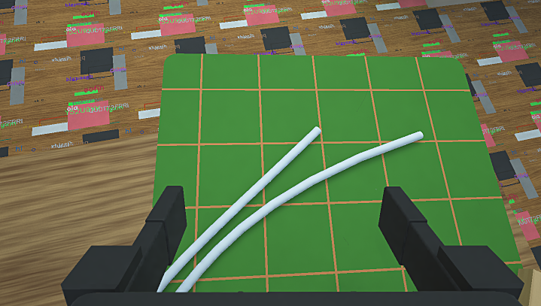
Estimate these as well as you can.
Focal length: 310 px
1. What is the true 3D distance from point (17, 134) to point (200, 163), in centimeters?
93.7 cm
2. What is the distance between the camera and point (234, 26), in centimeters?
108.6 cm
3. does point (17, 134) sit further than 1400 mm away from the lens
no
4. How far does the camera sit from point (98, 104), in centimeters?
95.0 cm
